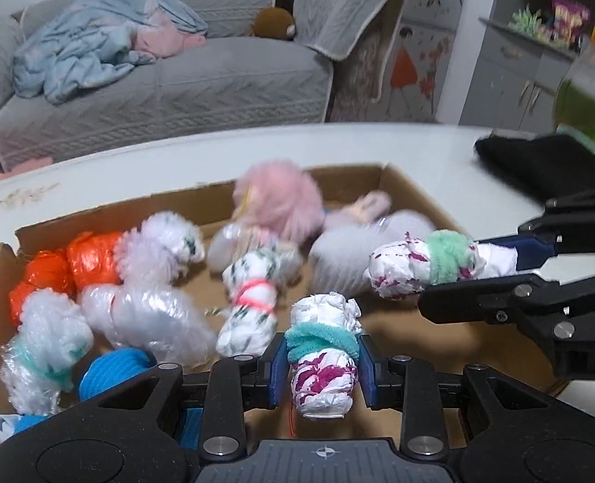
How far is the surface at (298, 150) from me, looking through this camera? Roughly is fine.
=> About 0.41 metres.
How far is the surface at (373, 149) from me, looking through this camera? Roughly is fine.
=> About 0.43 metres.
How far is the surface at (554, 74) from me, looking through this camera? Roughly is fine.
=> About 0.95 metres.
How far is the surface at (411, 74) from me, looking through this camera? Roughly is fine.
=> About 1.45 metres.
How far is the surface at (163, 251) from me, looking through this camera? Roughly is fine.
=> About 0.21 metres.
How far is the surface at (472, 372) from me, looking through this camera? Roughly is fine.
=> About 0.09 metres.
